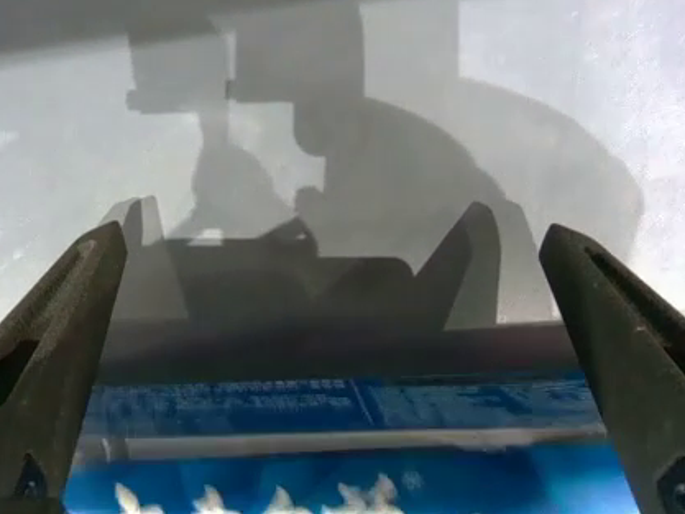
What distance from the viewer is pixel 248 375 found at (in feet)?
0.496

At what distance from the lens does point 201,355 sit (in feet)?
0.491

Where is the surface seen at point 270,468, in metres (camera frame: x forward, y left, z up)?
(0.116, 0.016, -0.046)

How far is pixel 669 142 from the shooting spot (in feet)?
0.495

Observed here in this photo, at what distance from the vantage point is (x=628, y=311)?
0.098 m

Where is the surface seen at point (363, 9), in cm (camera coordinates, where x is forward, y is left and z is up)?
(14.8, -0.5, 6.7)

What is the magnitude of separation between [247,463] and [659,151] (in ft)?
0.435

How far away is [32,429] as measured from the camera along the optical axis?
0.076m

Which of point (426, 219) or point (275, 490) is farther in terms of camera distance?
point (426, 219)

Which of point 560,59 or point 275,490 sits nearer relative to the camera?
point 275,490

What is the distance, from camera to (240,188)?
0.144 meters

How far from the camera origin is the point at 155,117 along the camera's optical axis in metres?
0.141

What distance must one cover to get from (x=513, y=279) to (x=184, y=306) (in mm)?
92

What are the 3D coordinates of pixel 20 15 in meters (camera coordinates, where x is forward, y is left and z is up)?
(0.141, 0.088, 0.066)

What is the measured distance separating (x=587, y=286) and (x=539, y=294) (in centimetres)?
4.6

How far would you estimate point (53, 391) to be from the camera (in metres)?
0.084

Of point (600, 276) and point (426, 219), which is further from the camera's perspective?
point (426, 219)

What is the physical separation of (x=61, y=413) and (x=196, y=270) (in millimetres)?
64

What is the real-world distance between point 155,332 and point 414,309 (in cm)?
7.3

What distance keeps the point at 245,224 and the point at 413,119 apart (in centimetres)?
5.3

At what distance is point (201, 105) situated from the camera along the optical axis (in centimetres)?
14.2
